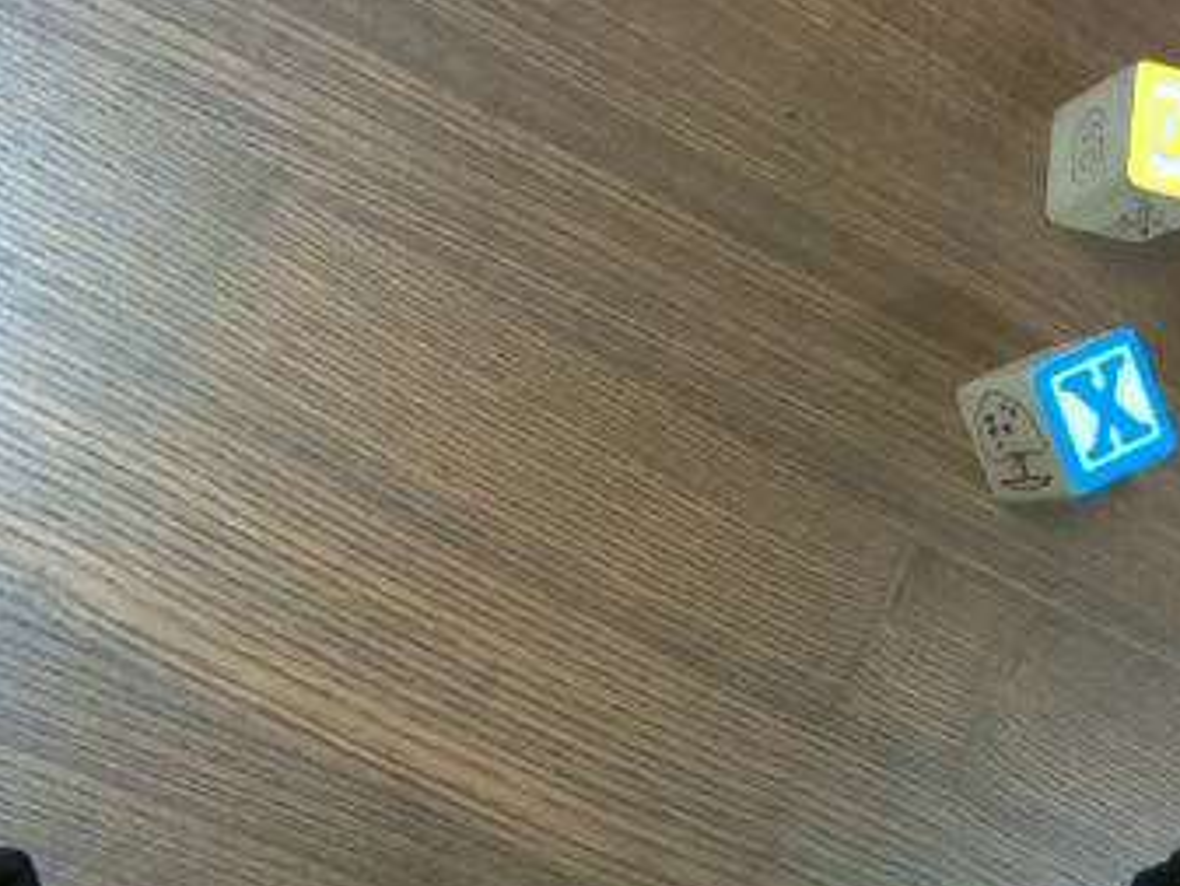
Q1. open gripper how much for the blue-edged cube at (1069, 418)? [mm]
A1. about 41 millimeters

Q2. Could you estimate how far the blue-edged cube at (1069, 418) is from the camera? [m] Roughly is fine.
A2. about 0.25 meters

